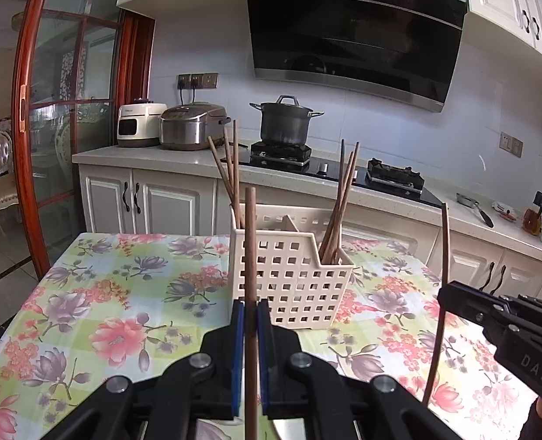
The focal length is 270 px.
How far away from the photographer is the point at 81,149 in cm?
121.2

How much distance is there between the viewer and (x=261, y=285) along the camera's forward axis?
29.9 centimetres

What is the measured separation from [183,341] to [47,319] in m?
0.210

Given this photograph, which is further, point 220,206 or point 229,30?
point 229,30

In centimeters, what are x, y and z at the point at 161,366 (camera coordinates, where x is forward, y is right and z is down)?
(25.2, -12.2, 16.3)

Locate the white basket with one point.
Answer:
(291, 278)

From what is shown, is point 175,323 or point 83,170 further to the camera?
point 83,170

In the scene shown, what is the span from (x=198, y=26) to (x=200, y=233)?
1.210m

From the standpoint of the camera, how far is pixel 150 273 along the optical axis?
1.364 feet

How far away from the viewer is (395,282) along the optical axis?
495mm

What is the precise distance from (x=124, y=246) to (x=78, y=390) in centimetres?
33.2

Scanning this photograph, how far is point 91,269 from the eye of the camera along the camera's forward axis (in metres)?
0.393

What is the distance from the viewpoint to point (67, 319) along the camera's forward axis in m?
0.275

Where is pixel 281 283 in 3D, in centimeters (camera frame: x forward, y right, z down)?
(30.1, 1.2, 7.3)

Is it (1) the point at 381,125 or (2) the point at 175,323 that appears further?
(1) the point at 381,125

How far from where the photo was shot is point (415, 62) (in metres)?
0.883

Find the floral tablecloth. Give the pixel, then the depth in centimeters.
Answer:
(99, 304), 32.1 centimeters

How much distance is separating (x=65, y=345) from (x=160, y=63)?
5.378 feet

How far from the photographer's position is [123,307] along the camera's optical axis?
329 millimetres
